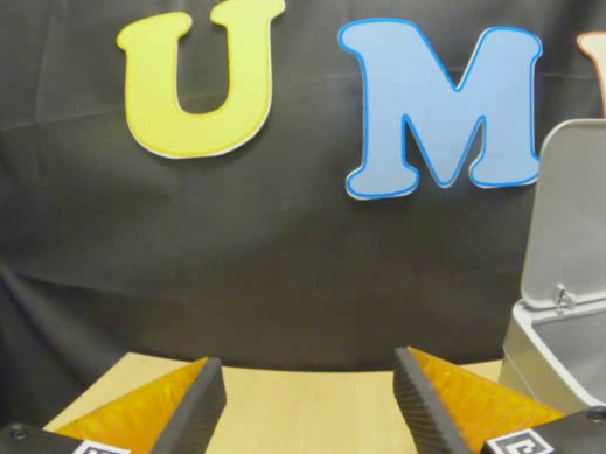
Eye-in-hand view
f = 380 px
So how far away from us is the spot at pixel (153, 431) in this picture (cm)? approx. 9 cm
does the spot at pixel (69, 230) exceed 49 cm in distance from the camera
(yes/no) yes
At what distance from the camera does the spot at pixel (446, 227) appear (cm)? approx. 64 cm
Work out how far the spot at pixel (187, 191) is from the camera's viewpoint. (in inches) approx. 26 in
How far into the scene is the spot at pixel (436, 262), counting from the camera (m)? approx. 0.66 m
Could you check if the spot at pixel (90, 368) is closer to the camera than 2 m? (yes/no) yes
